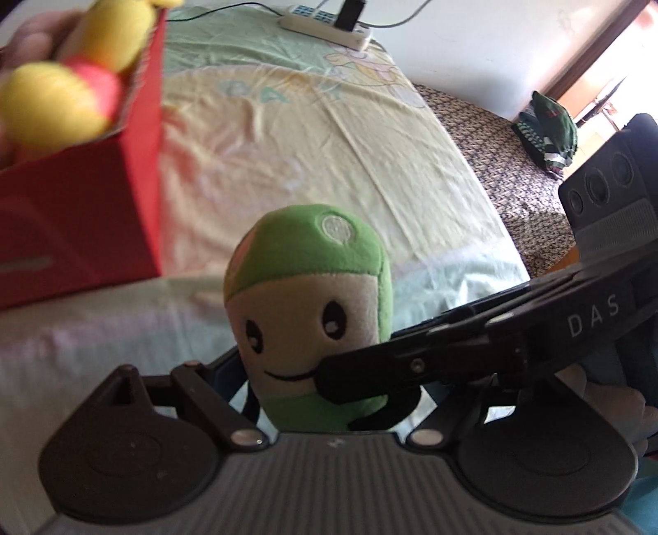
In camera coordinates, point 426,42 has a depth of 65 cm.
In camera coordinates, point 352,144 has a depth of 30 cm.
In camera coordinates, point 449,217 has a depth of 29 cm.
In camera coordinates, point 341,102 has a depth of 33 cm.
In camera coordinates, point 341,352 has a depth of 10 cm.
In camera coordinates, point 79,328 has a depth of 15 cm.
